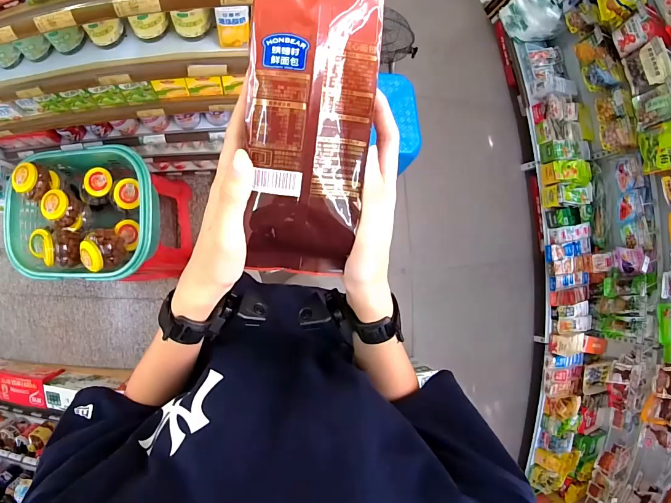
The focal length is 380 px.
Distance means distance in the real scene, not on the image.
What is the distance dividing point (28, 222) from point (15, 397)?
89.3 centimetres

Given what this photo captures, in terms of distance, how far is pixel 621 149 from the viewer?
1.306 meters

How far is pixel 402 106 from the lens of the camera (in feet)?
3.670

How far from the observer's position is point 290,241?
10.44 inches

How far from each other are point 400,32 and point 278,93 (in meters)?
1.319

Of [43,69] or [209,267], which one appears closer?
[209,267]

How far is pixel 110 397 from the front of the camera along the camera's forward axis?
0.343 metres

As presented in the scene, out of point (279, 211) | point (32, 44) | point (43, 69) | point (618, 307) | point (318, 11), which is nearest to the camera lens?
point (318, 11)

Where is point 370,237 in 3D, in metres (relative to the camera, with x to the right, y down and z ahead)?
(0.025, -0.010, 0.267)

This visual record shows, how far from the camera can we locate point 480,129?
5.720ft

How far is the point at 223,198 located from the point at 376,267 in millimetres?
126

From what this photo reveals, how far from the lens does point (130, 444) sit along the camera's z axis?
0.247m

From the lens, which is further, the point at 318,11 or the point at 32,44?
the point at 32,44

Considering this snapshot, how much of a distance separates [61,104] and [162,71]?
0.864ft

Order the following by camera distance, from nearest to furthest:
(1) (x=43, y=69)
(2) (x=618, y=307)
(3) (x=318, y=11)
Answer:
1. (3) (x=318, y=11)
2. (1) (x=43, y=69)
3. (2) (x=618, y=307)

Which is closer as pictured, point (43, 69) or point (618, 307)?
point (43, 69)

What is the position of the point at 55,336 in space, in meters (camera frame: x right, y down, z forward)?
(-1.194, 0.409, 1.291)

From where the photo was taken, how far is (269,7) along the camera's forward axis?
184 mm

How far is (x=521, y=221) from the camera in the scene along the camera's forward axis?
5.864 feet

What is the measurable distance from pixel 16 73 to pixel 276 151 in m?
0.628

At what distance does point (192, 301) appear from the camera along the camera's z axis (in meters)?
0.287

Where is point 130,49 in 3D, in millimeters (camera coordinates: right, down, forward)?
(-333, -333, 494)

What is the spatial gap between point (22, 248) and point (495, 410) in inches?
84.74
